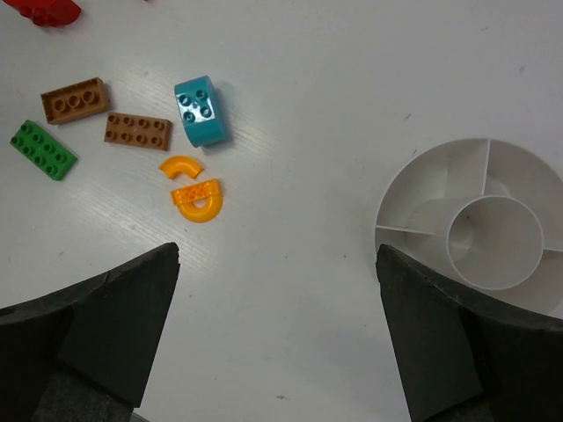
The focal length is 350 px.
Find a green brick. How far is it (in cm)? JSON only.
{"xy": [32, 141], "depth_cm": 35.3}
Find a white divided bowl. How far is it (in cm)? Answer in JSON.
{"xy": [484, 228], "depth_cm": 29.0}
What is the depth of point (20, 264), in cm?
36.6
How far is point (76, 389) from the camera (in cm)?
8.0
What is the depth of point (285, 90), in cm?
34.9
